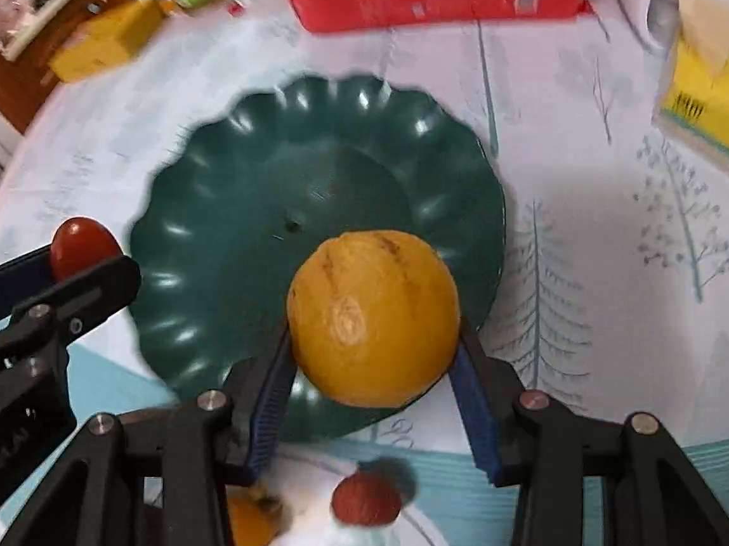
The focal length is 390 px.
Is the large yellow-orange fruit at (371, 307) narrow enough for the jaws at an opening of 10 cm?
yes

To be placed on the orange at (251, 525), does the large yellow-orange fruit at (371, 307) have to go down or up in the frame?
down

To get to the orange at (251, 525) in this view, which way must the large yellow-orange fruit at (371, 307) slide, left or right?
left

